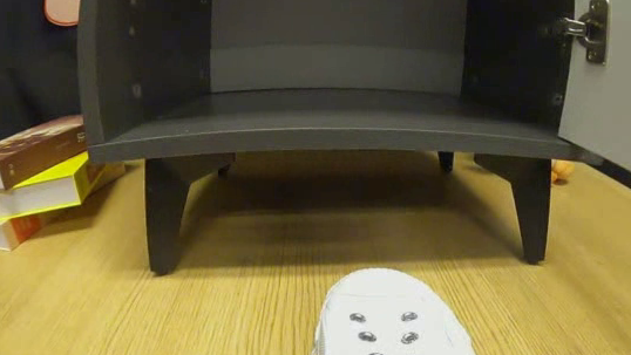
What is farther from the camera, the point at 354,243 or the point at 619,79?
the point at 354,243

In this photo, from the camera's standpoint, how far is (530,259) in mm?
283

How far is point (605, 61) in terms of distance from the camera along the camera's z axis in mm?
189

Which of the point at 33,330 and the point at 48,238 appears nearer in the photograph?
the point at 33,330

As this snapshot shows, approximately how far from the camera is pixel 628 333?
18.9 centimetres

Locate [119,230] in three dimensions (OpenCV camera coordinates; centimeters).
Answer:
(-19.6, 4.9, 34.4)

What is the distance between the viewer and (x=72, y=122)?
428 millimetres

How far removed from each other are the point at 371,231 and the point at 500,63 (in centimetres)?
23.9

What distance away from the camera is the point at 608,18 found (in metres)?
0.18

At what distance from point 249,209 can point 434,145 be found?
213 millimetres

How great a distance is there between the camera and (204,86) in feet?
1.40

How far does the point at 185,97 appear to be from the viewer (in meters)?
0.37

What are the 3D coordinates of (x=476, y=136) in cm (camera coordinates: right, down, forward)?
(9.9, -3.3, 22.7)

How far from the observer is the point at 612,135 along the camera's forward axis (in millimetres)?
191

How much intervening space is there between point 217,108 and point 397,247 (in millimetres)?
202

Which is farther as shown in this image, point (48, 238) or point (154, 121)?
point (48, 238)

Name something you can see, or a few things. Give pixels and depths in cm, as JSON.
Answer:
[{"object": "open shoe cabinet", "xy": [332, 0], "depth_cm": 41.0}, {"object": "tabletop", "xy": [68, 352], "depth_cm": 18.9}]

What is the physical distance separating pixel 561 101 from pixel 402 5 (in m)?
0.25
